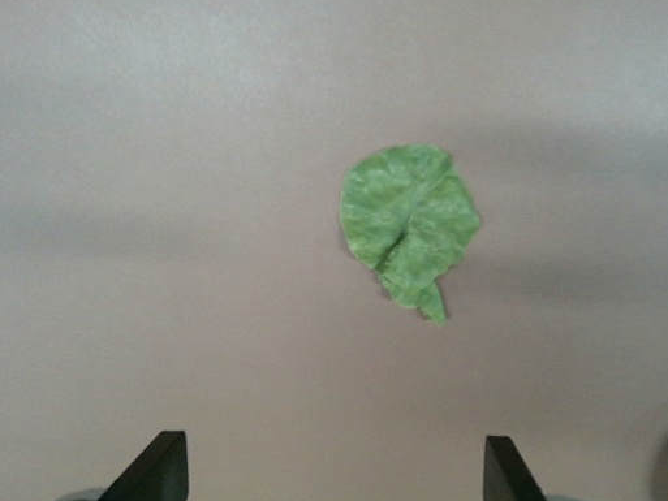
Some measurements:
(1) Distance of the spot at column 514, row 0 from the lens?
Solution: 35.7 cm
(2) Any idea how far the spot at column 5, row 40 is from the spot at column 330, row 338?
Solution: 34.1 cm
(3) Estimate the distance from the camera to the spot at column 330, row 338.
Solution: 44.6 cm
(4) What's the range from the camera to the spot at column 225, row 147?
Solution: 40.8 cm
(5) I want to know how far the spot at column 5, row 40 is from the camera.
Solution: 40.0 cm
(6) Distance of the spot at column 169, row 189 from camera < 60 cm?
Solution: Yes
